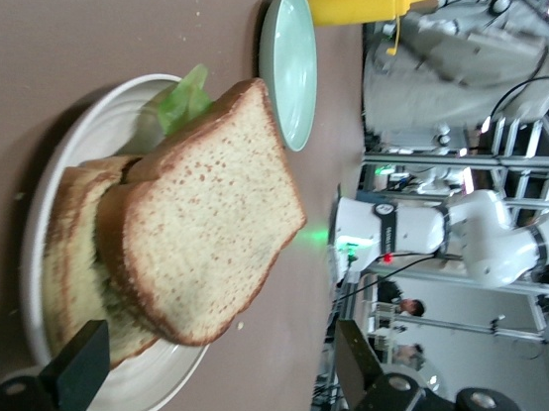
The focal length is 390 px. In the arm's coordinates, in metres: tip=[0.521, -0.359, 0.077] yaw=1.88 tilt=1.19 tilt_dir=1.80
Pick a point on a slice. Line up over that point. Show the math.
Slice: at (192, 233)
Going straight down, the gripper lands at: (150, 312)
Gap right in the picture ≈ 0.032 m
Gap up in the picture ≈ 0.031 m
Picture right, in the arm's axes = (cos(yaw), sin(yaw)) = (cos(1.88), sin(1.88)) = (-0.304, 0.953)
Picture up, in the arm's axes = (-sin(yaw), cos(yaw)) = (-0.953, -0.304)
Move = gap right × picture right + gap up × picture up = 0.032 × (-0.304, 0.953) + 0.031 × (-0.953, -0.304) = (-0.039, 0.021) m
Goal = tip + move = (0.521, -0.359) + (-0.039, 0.021) = (0.482, -0.338) m
Distance to move = √((-0.039)² + 0.021²) = 0.044 m
Lined up to begin with (within 0.02 m)? 0.044 ≥ 0.02, so no
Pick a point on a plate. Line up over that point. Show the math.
Plate: at (120, 124)
Going straight down, the gripper lands at: (150, 312)
Gap right in the picture ≈ 0.037 m, after correcting for the viewing angle (in raw pixels, the point is left of the landing spot)
Gap up in the picture ≈ 0.087 m
Picture right, in the arm's axes = (cos(yaw), sin(yaw)) = (cos(1.88), sin(1.88)) = (-0.304, 0.953)
Picture up, in the arm's axes = (-sin(yaw), cos(yaw)) = (-0.953, -0.304)
Move = gap right × picture right + gap up × picture up = 0.037 × (-0.304, 0.953) + 0.087 × (-0.953, -0.304) = (-0.094, 0.009) m
Goal = tip + move = (0.521, -0.359) + (-0.094, 0.009) = (0.427, -0.350) m
Distance to move = √((-0.094)² + 0.009²) = 0.094 m
Lined up to begin with (within 0.02 m)? 0.094 ≥ 0.02, so no
